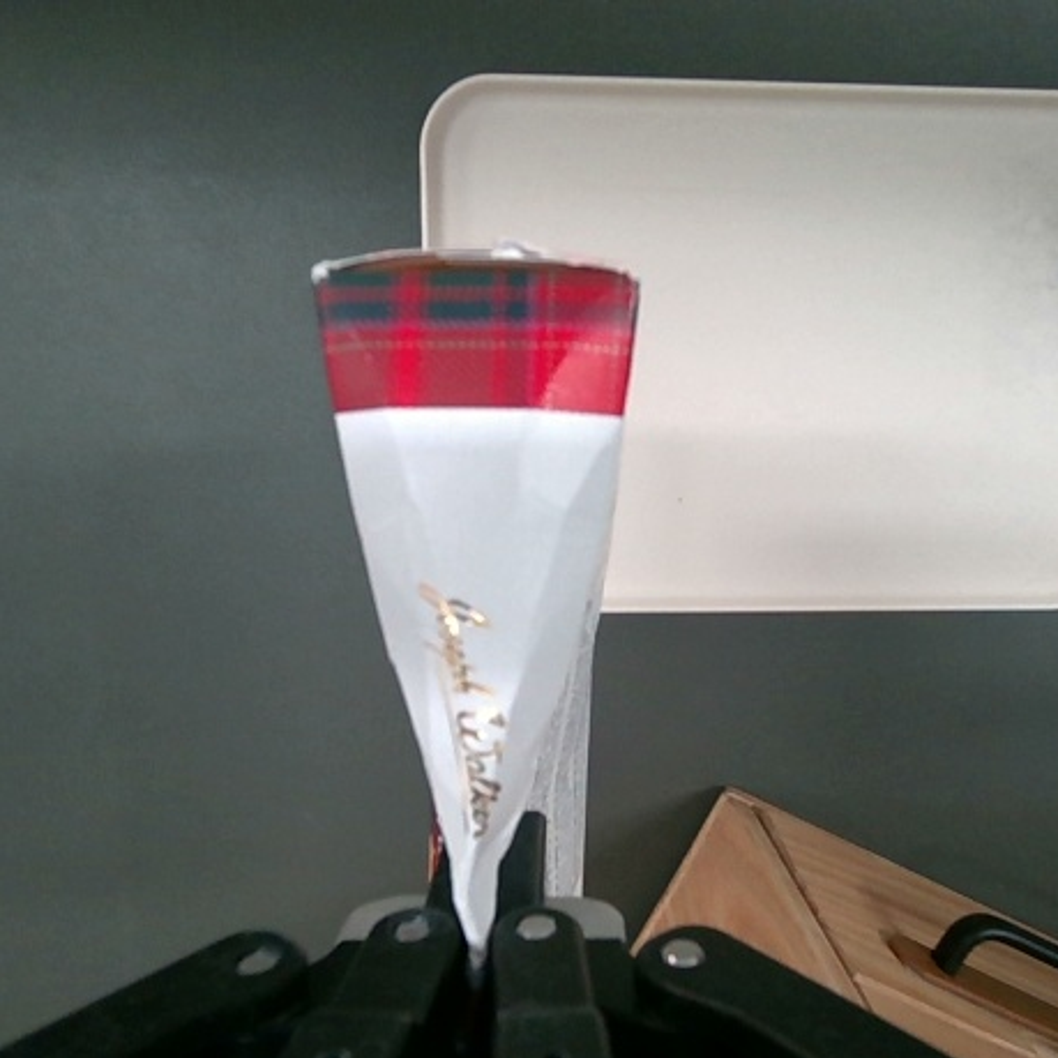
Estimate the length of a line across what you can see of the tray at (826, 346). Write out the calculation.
Real span ≈ 26.6 cm
Edges: (783, 612), (799, 87)
Apparent span = √((799 − 783)² + (612 − 87)²) = 525 px
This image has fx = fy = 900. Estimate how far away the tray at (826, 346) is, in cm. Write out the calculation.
Distance = focal length × real span ÷ apparent span = 900 × 26.6 ÷ 525 = 45.6 cm
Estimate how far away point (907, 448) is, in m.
0.47
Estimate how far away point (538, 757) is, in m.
0.13
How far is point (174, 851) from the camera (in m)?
0.51
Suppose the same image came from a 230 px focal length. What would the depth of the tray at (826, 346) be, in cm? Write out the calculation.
Distance = focal length × real span ÷ apparent span = 230 × 26.6 ÷ 525 = 11.7 cm
